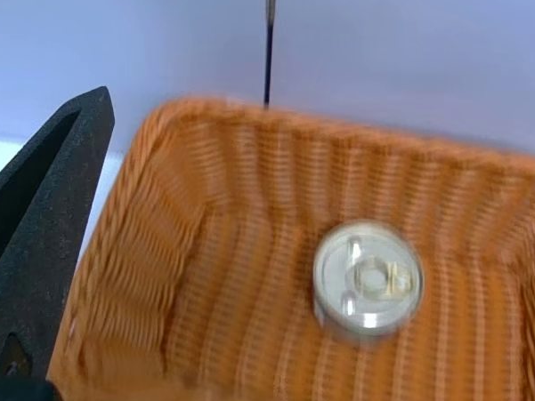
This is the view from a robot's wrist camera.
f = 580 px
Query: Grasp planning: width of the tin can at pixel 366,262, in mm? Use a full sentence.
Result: A grasp on the tin can at pixel 366,262 requires a jaw opening of about 65 millimeters.
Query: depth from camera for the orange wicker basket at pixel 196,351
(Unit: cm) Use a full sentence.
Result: The orange wicker basket at pixel 196,351 sits 35.1 centimeters from the camera.
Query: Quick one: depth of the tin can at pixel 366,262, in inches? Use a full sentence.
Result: The distance between the lens and the tin can at pixel 366,262 is 14.0 inches.
